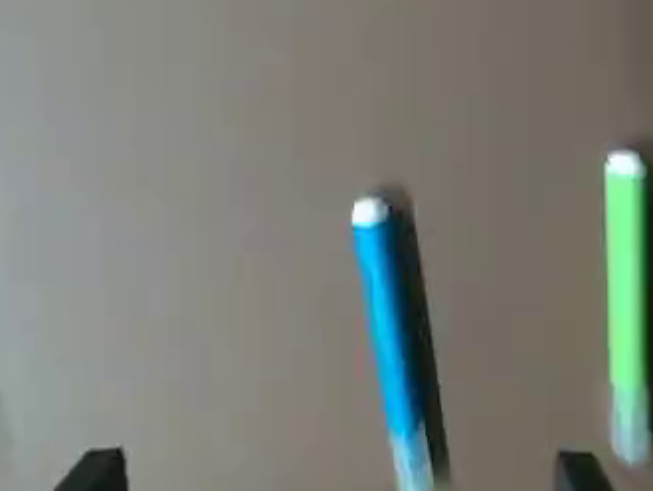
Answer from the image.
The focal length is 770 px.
**Question:** Cutting the photo along a vertical line between the green marker located at (626,169) and the blue marker located at (374,228), which half, right or left, would the blue marker located at (374,228) end up in?
**Answer:** Left

**Question:** Suppose a robot drags the green marker located at (626,169) a little to the right. Relative to the image, is that toward the centre or away from the centre?
**Answer:** Away from the centre

